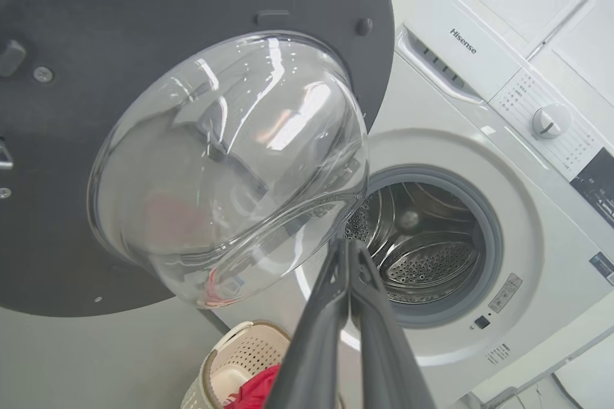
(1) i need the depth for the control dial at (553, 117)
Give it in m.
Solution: About 0.405 m.
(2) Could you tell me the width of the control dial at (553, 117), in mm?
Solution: About 54 mm.
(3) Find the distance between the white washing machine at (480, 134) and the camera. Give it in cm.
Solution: About 44.5 cm.
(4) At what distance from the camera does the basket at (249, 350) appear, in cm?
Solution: About 57.2 cm.
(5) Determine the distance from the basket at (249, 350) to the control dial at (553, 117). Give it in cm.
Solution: About 68.1 cm.
